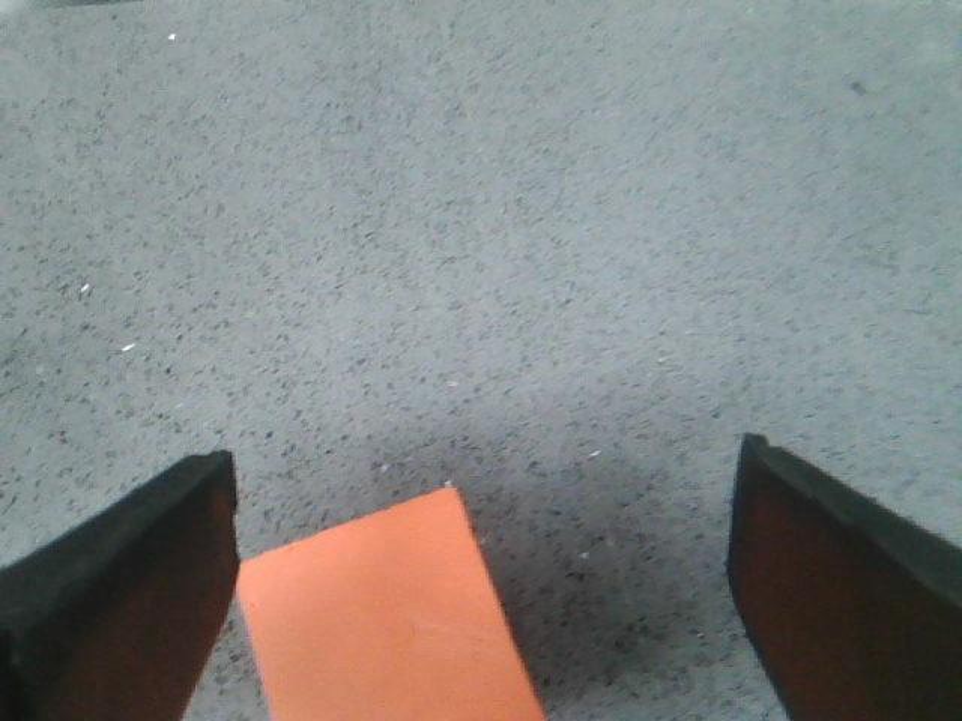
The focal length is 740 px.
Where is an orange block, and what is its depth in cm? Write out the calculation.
Position in the image: (376, 619)
Endpoints: (265, 685), (498, 602)
Size in pixels = √((498 - 265)² + (685 - 602)²) = 247 px
True size ≈ 5.7 cm
Depth = focal length × true size / size in pixels = 740 × 5.7 / 247 = 17.1 cm
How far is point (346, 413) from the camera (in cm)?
27.1
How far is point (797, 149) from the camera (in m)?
0.363
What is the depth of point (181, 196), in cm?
31.3
